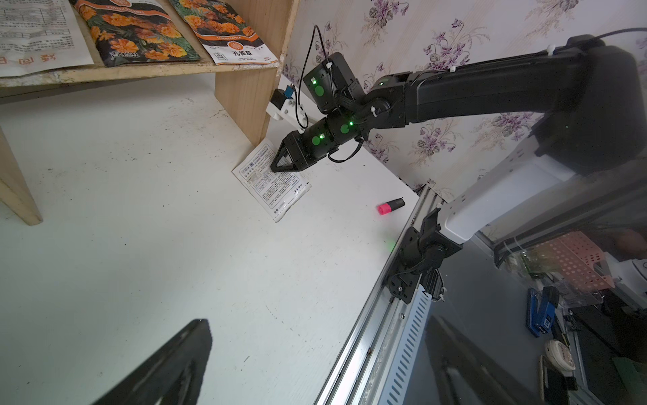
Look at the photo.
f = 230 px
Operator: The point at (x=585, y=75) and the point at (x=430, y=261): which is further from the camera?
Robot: The point at (x=430, y=261) lies farther out.
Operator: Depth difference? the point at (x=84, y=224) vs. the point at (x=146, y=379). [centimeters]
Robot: My estimate is 28.3 centimetres.
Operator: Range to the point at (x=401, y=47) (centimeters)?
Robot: Its depth is about 65.6 centimetres.
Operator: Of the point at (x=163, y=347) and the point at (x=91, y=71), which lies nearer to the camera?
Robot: The closer one is the point at (x=163, y=347).
